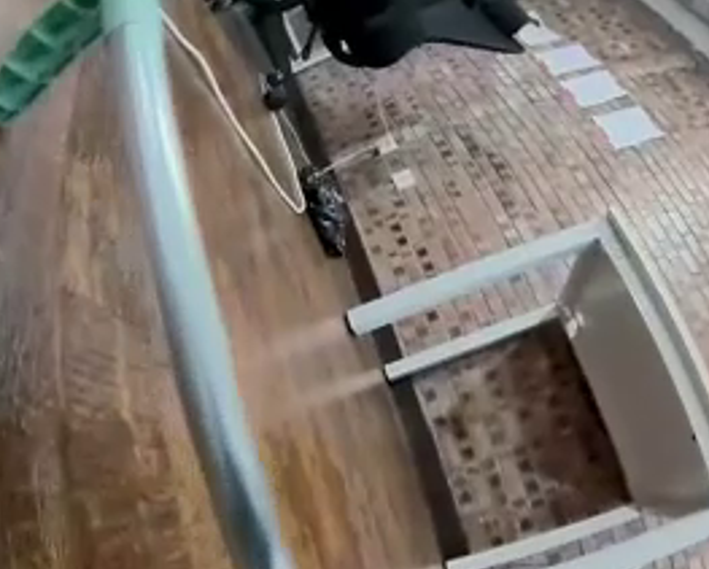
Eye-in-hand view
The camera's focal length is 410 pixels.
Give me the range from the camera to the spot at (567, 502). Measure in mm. about 1143 mm
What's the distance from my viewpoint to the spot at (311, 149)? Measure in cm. about 207.4 cm
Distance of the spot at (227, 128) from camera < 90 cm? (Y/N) Y
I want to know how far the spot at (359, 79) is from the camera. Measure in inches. about 87.8 in
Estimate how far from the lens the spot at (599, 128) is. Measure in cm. about 177.2 cm
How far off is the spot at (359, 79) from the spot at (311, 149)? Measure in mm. about 528 mm
